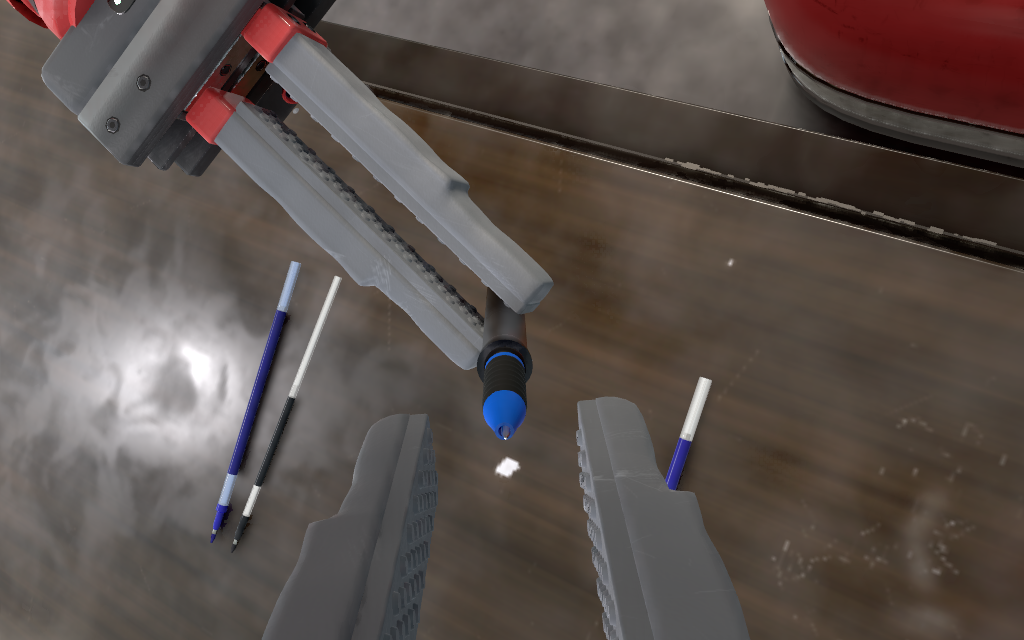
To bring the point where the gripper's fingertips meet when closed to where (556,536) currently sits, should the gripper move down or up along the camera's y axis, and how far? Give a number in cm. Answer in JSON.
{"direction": "down", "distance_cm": 5.5}

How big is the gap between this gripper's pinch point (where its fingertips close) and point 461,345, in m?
0.075

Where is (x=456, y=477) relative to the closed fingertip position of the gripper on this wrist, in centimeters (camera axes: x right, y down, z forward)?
(-2.0, 3.7, 17.7)

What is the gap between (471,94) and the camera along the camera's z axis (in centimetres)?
38.3

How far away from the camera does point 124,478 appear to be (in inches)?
16.43

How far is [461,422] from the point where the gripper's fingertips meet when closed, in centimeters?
18.1

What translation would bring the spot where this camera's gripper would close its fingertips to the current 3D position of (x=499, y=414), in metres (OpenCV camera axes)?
(-0.001, -0.005, 0.010)

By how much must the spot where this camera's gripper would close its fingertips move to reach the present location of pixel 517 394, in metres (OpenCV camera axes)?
(0.002, -0.008, 0.017)

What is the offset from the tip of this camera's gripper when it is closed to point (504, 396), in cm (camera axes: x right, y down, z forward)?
(-0.1, -0.8, 1.5)

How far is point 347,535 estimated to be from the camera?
0.403 ft

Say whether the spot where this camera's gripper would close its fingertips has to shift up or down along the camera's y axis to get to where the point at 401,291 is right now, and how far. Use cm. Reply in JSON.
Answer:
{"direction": "up", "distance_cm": 3.2}

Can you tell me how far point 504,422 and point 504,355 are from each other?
3.1 cm

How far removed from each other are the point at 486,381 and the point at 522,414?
0.052 feet

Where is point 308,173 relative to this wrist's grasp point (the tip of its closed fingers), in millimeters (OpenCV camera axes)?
(-55, -64, 81)

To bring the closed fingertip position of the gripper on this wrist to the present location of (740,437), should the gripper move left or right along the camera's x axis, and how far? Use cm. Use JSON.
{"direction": "right", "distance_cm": 7.8}

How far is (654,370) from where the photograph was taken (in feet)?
1.035

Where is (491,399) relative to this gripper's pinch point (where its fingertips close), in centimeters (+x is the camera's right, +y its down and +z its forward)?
(-0.3, -0.8, 1.5)

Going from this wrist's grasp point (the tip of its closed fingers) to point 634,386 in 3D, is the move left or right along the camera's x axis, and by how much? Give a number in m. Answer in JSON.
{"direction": "right", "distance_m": 0.045}

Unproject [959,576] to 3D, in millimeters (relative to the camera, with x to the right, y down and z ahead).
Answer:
(135, 77, 268)
